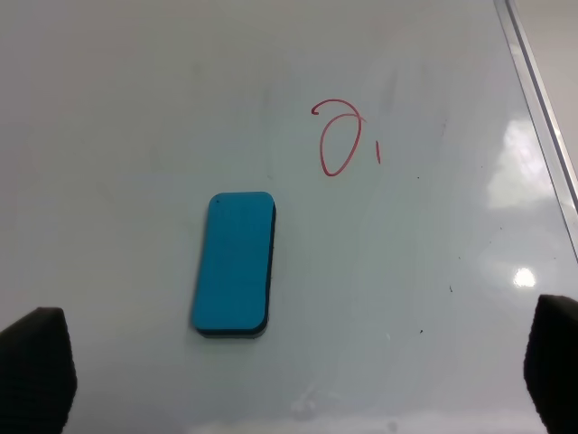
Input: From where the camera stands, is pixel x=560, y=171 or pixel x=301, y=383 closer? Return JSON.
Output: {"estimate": "pixel x=301, y=383"}
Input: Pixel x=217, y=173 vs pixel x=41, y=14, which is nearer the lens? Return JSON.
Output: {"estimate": "pixel x=217, y=173"}
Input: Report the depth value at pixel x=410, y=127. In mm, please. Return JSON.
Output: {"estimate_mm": 456}
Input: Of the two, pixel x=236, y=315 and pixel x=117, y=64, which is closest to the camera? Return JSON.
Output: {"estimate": "pixel x=236, y=315"}
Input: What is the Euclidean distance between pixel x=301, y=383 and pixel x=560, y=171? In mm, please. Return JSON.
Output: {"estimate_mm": 248}
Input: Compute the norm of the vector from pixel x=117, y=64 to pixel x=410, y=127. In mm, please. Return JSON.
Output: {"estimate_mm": 306}
